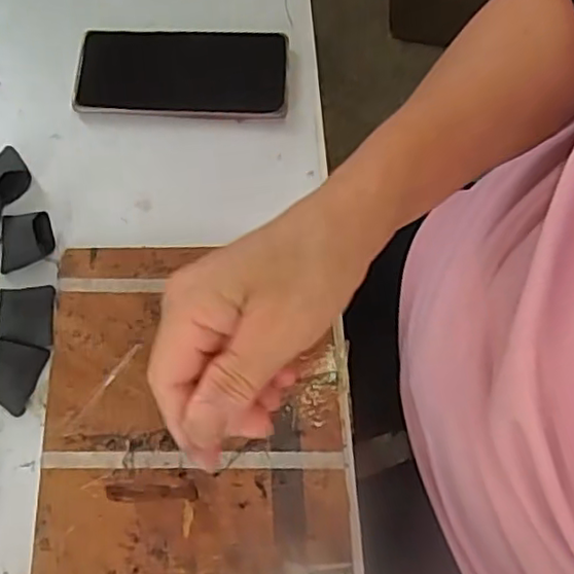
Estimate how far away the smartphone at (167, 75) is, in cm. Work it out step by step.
Edges: (77, 74), (287, 74)
Real span across the line of sight: about 16.2 cm
Apparent span = 287 - 77 = 210 px
Focal length: about 650 px
Distance = focal length * real span / apparent span = 650 * 16.2 / 210 = 50.1 cm
